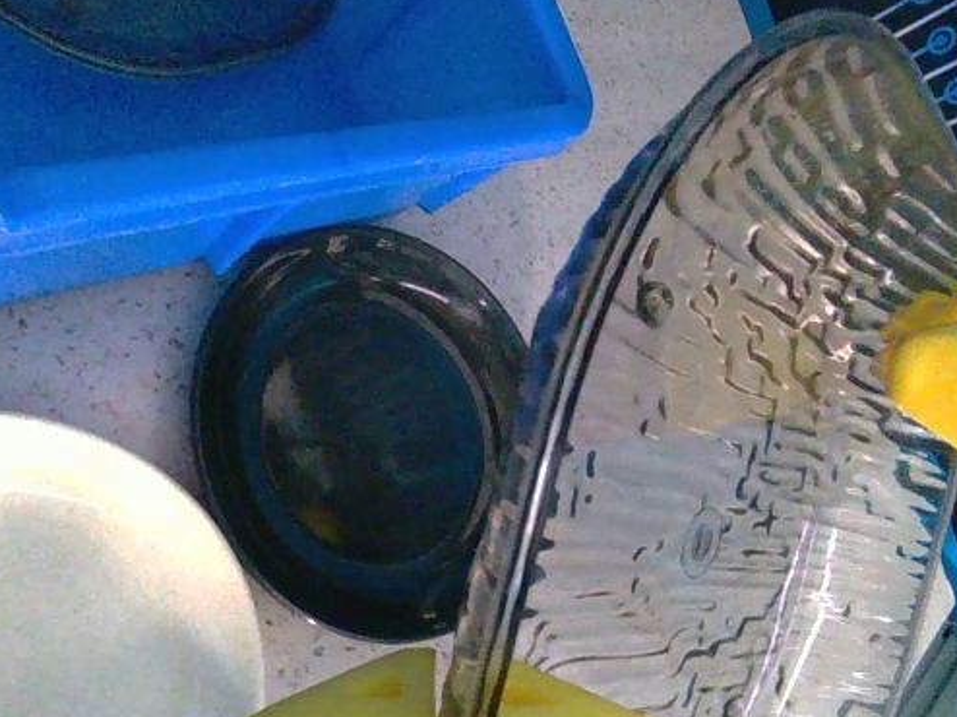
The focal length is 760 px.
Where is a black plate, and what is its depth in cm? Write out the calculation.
Location: (361, 365)
Opposite edges: (298, 607), (397, 233)
Apparent size = √((397 - 298)² + (607 - 233)²) = 387 px
True size ≈ 14.1 cm
Distance = focal length · true size / apparent size = 760 · 14.1 / 387 = 27.7 cm
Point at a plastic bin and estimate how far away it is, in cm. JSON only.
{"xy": [47, 171], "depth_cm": 13.6}
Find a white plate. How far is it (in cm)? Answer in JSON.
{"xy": [43, 615], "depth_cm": 20.7}
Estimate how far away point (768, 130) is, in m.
0.115
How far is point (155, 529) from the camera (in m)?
0.220
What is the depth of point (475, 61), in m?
0.257
